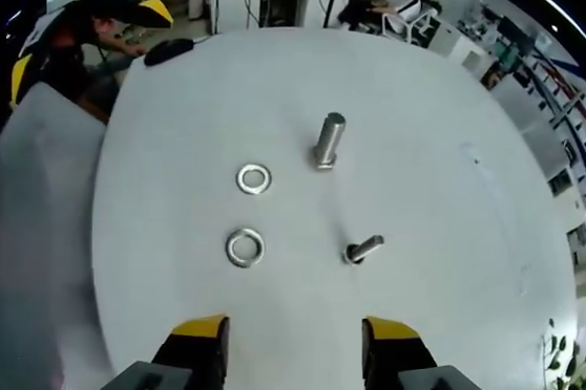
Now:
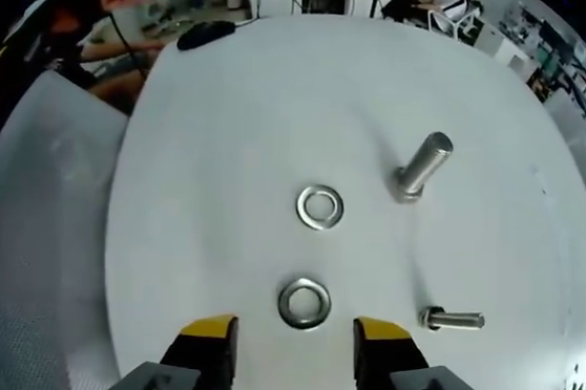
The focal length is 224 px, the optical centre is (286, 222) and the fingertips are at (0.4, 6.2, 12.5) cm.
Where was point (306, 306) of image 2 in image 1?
[247, 250]
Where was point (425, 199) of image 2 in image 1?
[340, 167]
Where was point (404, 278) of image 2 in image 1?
[324, 225]
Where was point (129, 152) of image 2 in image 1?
[108, 155]
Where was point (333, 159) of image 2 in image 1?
[264, 145]
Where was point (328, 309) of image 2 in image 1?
[263, 251]
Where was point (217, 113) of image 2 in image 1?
[178, 119]
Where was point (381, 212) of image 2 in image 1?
[302, 179]
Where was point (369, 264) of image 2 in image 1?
[293, 216]
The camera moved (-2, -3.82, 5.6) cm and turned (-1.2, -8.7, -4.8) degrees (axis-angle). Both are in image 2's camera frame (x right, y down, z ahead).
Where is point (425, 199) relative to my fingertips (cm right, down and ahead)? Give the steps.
In image 1: (340, 167)
Lens distortion: too large to triangulate
Depth ≈ 16.4 cm
Right of the camera ≈ 11.9 cm
Down from the camera ≈ -2.0 cm
Offset = (right, down, depth) - fingertips = (11.9, -2.0, 16.4) - (0.4, 6.2, 12.5) = (11.5, -8.2, 3.9) cm
Between the fingers? no
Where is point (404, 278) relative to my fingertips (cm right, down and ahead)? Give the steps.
In image 1: (324, 225)
Lens distortion: too large to triangulate
Depth ≈ 14.4 cm
Right of the camera ≈ 8.7 cm
Down from the camera ≈ 4.1 cm
Offset = (right, down, depth) - fingertips = (8.7, 4.1, 14.4) - (0.4, 6.2, 12.5) = (8.3, -2.1, 1.9) cm
Between the fingers? no
